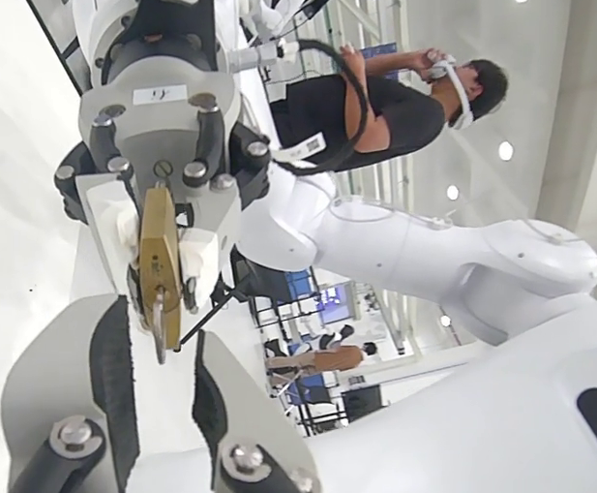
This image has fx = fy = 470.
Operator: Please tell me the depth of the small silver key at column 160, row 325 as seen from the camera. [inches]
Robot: In this image, the depth of the small silver key at column 160, row 325 is roughly 5.7in.
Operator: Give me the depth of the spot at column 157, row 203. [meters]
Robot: The z-distance from the camera to the spot at column 157, row 203 is 0.150m.
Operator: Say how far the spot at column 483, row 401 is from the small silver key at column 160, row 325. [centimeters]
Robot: A straight line from the spot at column 483, row 401 to the small silver key at column 160, row 325 would be 33.6cm long.
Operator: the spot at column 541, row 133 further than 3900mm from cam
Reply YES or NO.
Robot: YES.
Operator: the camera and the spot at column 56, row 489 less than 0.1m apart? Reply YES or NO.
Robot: YES.
